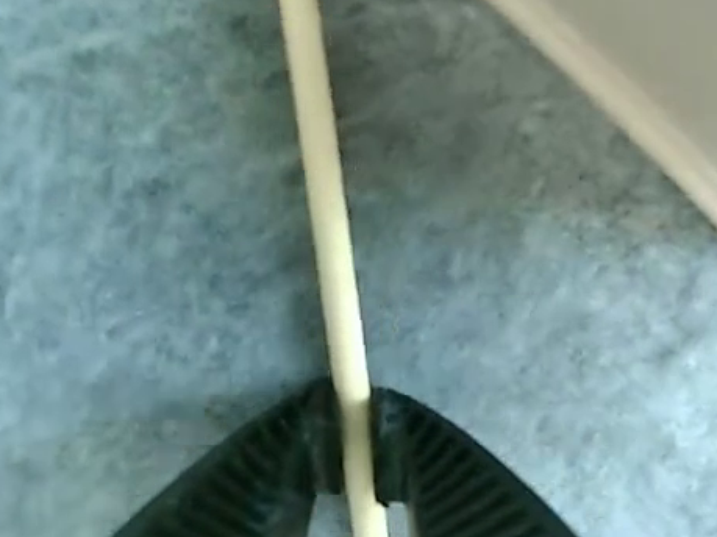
distance from camera to the spot at pixel (192, 116): 11.7cm
the spot at pixel (505, 486) range from camera: 9.6cm
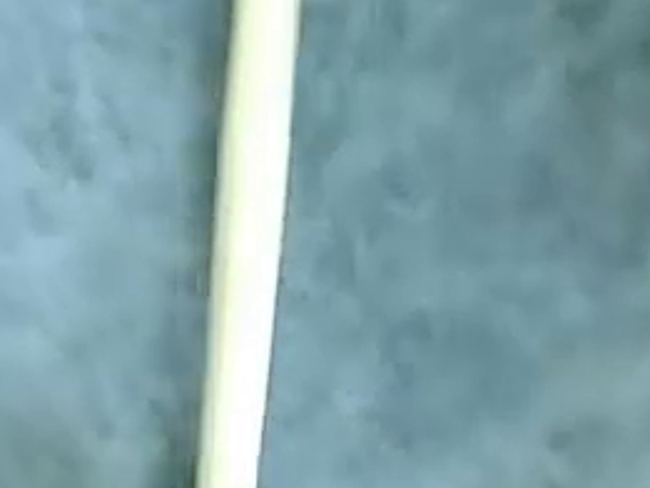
distance from camera to the spot at pixel (190, 257): 10.9cm
the spot at pixel (150, 285) range from camera: 11.0cm
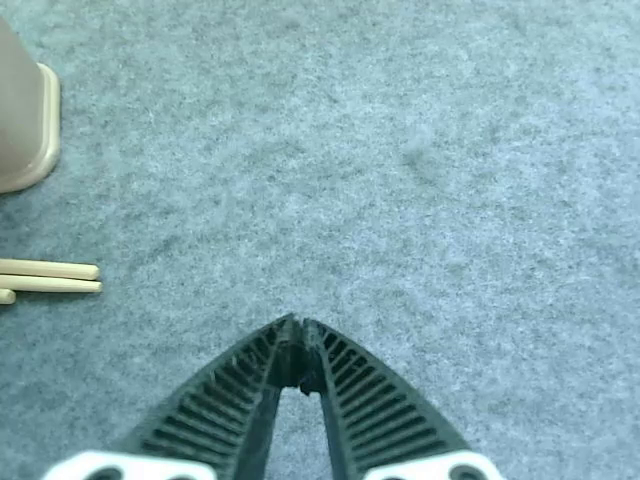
distance from camera to the spot at pixel (290, 396): 15.9cm
the spot at pixel (38, 368) range from camera: 16.1cm
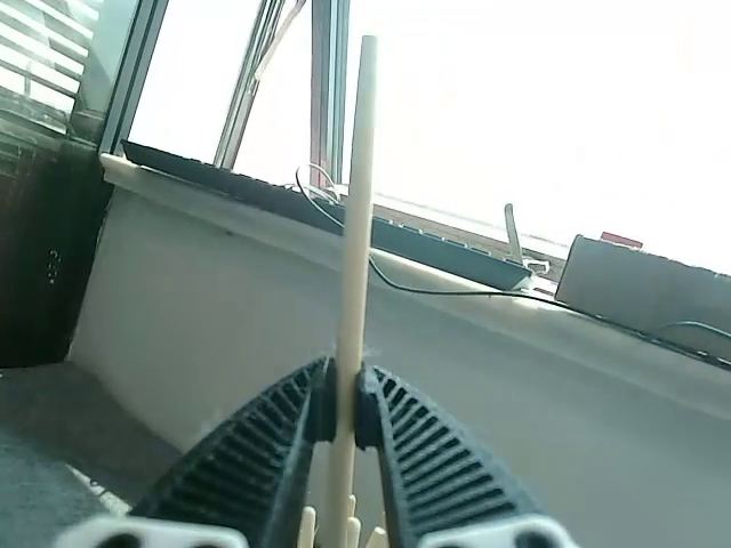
distance from camera to the spot at pixel (643, 315): 33.8cm
the spot at pixel (426, 78) range from camera: 81.5cm
